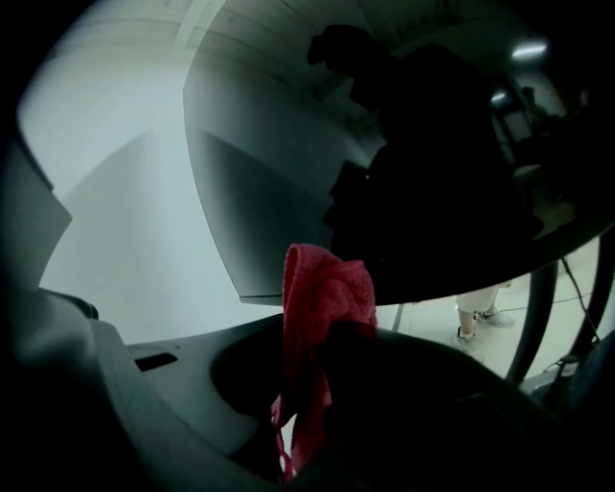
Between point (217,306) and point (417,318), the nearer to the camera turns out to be point (217,306).
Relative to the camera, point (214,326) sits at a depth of 31cm.
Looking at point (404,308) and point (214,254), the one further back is point (404,308).
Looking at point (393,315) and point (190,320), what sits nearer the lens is point (190,320).
